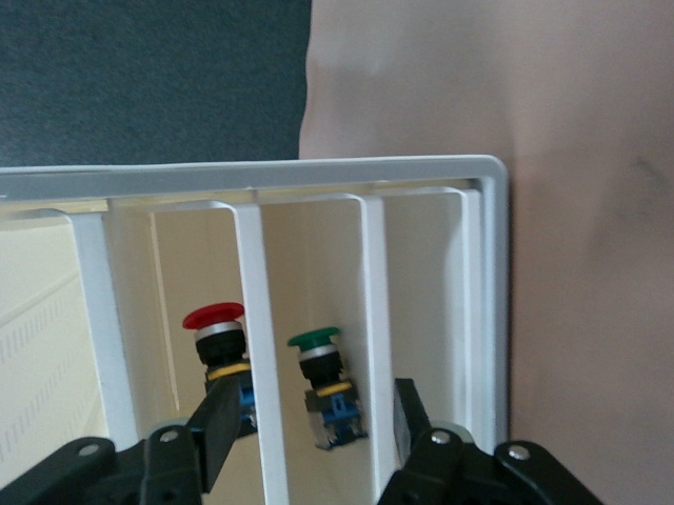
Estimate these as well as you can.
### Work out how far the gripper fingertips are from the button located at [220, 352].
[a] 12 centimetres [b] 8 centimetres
[a] 12 centimetres

